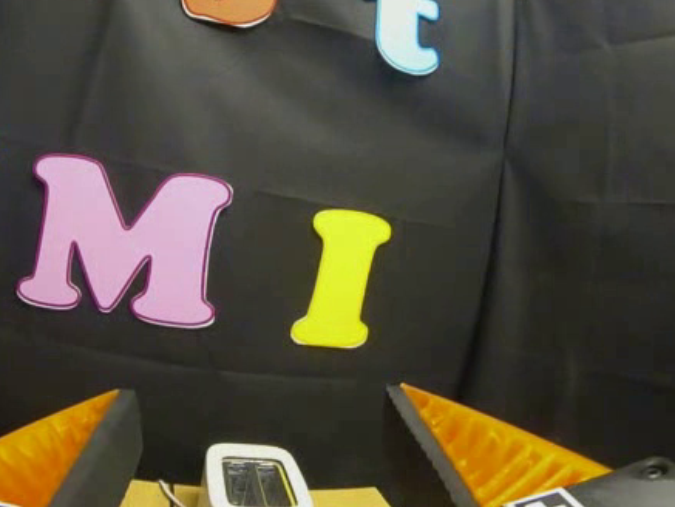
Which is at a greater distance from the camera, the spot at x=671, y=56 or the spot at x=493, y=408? The spot at x=493, y=408.
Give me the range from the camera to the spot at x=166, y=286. Roughly 882 millimeters.
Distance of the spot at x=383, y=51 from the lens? Roughly 994 millimeters.
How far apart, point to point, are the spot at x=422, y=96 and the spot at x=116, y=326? Roughly 835 millimeters.
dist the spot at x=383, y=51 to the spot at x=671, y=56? Roughly 644 millimeters.
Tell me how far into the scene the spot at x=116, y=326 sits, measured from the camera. Roughly 859 millimeters.
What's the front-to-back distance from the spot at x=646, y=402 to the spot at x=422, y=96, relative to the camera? Roughly 270 millimeters.
